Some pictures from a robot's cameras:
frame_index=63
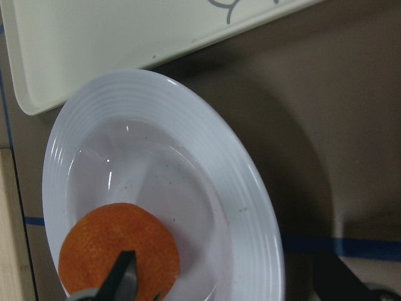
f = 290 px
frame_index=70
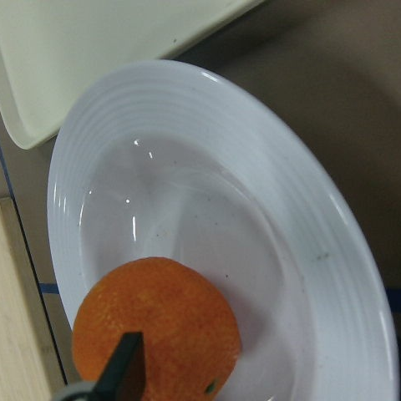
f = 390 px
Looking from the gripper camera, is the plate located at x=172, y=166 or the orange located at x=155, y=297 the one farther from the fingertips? plate
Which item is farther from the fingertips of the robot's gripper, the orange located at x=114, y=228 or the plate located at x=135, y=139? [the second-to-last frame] plate
